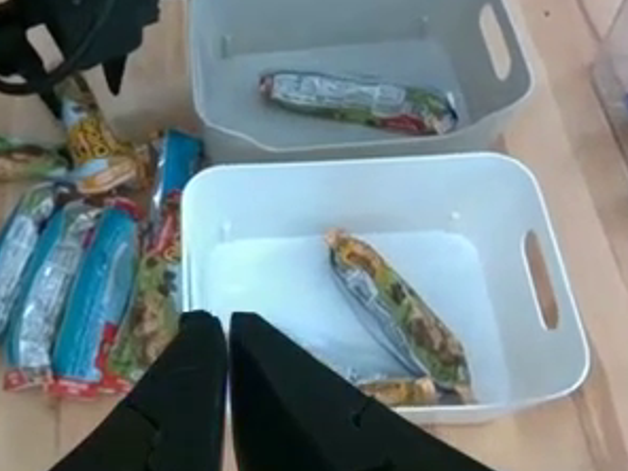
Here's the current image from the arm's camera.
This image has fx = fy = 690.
Quick one: depth of pixel (408, 22)? about 524 mm
distance pixel (408, 22) and pixel (450, 164) about 162 mm
What depth would a depth sensor at the camera report for pixel (170, 196)? about 428 mm
What is the depth value of pixel (245, 247)? about 449 mm
How much distance separates the camera from pixel (450, 164)? about 411 mm
Checking: how far is pixel (111, 336) from my camera right now? about 404 mm
Tell me the distance from the viewpoint to pixel (493, 338). about 435 mm
How far into the scene is pixel (495, 376), counting from the camera? about 423 mm
